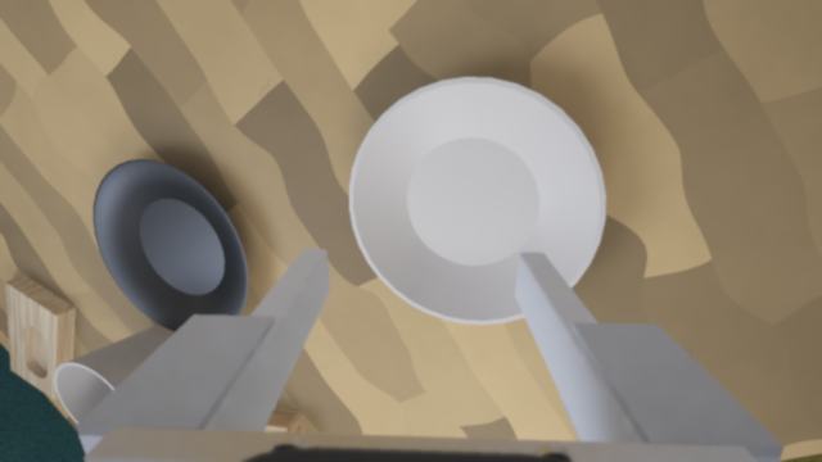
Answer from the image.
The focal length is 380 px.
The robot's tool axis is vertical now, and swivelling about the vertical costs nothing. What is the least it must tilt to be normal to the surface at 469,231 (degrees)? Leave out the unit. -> 0
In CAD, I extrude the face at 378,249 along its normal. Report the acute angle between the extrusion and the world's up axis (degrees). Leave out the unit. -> 37
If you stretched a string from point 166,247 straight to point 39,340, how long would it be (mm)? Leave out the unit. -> 271
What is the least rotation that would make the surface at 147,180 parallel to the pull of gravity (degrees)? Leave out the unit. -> 68
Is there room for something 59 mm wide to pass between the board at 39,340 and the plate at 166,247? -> Yes
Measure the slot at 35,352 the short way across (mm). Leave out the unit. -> 37
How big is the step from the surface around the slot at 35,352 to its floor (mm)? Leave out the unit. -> 10
